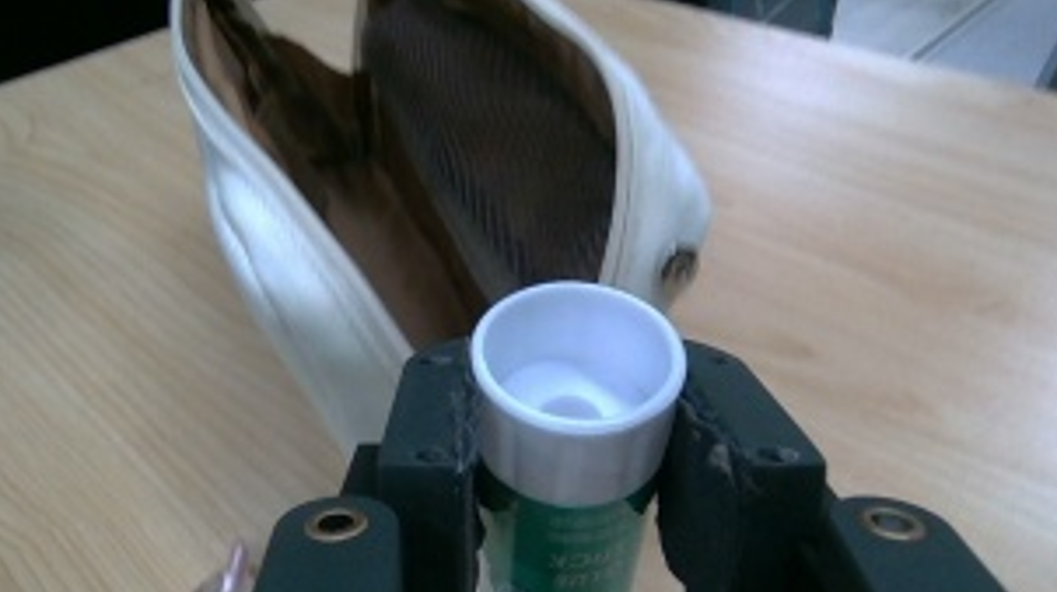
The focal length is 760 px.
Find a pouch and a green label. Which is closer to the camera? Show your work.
Pouch: at (463, 173), depth ~ 23.1 cm
Green label: at (561, 548), depth ~ 9.3 cm
Depths: 9.3 < 23.1
Closer: green label
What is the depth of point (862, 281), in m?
0.272
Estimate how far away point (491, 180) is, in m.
0.223
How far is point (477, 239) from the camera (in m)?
0.217
